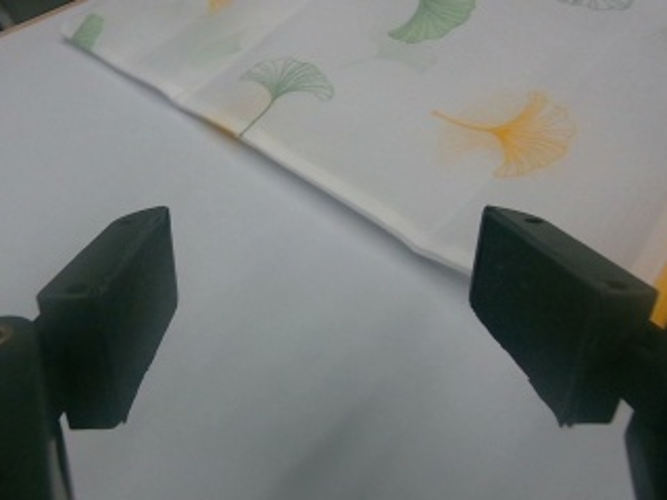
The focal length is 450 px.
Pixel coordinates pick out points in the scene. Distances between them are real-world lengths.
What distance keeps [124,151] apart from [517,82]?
8.39 inches

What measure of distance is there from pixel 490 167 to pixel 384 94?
0.232 feet

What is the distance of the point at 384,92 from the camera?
24.3 centimetres

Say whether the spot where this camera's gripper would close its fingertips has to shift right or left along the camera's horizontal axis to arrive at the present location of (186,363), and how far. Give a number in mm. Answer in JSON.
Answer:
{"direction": "left", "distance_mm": 54}

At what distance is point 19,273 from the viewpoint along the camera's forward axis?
7.54 inches

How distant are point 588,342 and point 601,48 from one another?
235 mm

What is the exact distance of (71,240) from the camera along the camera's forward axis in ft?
0.67

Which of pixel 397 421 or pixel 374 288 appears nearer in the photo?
pixel 397 421

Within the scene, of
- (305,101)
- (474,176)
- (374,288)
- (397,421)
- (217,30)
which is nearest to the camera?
(397,421)

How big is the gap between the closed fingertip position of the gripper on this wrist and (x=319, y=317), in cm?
6.4

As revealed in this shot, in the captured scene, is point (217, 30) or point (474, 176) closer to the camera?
point (474, 176)

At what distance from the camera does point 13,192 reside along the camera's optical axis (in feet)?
0.74

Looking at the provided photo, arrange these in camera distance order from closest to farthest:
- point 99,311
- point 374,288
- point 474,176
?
point 99,311 → point 374,288 → point 474,176

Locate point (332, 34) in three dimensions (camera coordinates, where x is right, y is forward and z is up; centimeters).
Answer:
(-0.1, 27.9, 13.3)

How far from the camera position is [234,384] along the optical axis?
0.512 feet

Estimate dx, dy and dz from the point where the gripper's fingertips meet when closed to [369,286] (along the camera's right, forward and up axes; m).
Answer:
(0.013, 0.068, -0.012)

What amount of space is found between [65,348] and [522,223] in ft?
0.30

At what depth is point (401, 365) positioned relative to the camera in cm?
15.9

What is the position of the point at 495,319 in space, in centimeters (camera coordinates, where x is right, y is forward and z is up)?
(3.6, 10.4, -1.6)

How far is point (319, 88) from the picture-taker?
0.25 meters

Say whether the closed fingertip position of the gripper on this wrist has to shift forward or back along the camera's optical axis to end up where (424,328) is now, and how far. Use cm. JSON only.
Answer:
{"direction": "forward", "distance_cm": 5.5}

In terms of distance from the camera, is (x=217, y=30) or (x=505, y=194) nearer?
(x=505, y=194)

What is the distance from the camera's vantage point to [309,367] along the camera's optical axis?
15.9 cm

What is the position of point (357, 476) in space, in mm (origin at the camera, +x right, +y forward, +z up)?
(7, 136, -68)

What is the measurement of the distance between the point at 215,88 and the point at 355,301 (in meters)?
0.17

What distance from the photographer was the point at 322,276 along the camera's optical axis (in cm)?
18.3

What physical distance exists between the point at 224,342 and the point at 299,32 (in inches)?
8.29
